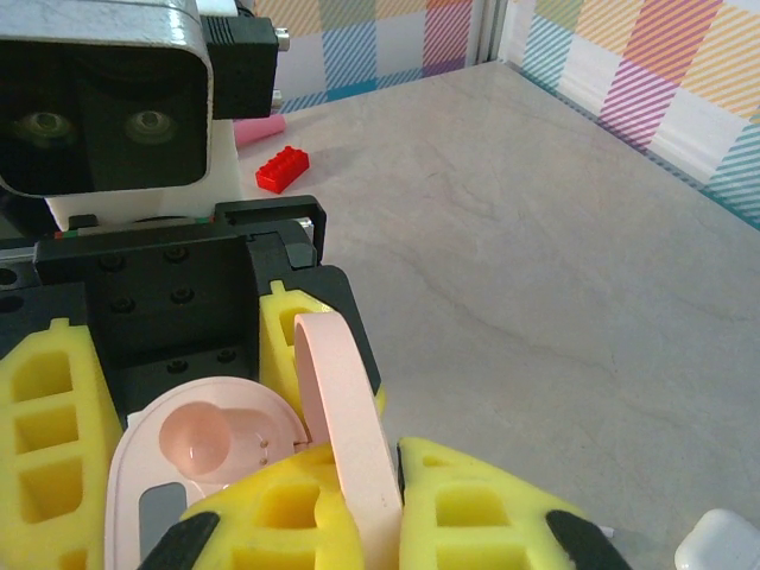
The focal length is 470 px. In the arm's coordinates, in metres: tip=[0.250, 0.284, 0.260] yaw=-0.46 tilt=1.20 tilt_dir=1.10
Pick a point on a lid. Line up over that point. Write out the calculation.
Lid: at (342, 398)
Where the gripper would land: (381, 462)
Gap right in the image ≈ -0.007 m
Gap up in the image ≈ -0.001 m
Image right, in the arm's axes = (cos(yaw), sin(yaw)) = (cos(-0.46), sin(-0.46)) = (0.896, -0.444)
Image up, in the arm's axes = (-sin(yaw), cos(yaw)) = (0.444, 0.896)
Move = gap right × image right + gap up × image up = -0.007 × (0.896, -0.444) + (-0.001) × (0.444, 0.896) = (-0.007, 0.002) m
New position = tip + move = (0.250, 0.284) + (-0.007, 0.002) = (0.243, 0.286) m
Distance to move = √((-0.007)² + 0.002²) = 0.007 m
Already lined up (within 0.02 m)? 0.007 < 0.02, so yes
